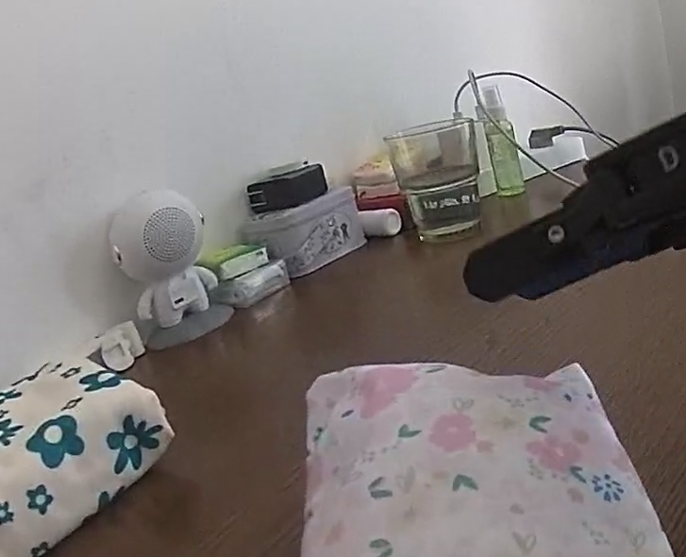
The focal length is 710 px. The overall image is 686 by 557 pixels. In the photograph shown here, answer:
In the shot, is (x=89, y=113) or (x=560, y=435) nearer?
(x=560, y=435)

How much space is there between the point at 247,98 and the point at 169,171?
0.119 metres

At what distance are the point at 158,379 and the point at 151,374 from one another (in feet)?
0.065

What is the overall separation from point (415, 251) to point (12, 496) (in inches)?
16.79

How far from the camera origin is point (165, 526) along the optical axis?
1.049 feet

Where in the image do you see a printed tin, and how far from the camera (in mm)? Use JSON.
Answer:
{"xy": [305, 240], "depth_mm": 679}

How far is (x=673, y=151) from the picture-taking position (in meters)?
0.161

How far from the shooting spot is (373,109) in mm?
841

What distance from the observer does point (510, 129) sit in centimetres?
75.7

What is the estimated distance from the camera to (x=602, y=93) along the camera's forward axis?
122.4cm

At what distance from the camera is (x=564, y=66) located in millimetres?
1132

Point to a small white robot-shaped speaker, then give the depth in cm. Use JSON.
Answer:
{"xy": [163, 263], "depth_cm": 59.2}

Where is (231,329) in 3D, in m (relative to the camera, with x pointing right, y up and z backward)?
(-0.093, -0.039, -0.586)

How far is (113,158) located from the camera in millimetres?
627

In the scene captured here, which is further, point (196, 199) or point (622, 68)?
point (622, 68)

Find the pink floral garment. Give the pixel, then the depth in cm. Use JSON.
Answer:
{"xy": [484, 542], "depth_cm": 14.6}

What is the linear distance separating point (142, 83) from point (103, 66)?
1.76 inches

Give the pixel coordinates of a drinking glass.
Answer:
(437,183)

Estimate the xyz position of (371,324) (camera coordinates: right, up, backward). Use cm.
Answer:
(2.0, -3.2, -49.6)

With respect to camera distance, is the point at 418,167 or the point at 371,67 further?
the point at 371,67

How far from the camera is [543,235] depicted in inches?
8.10
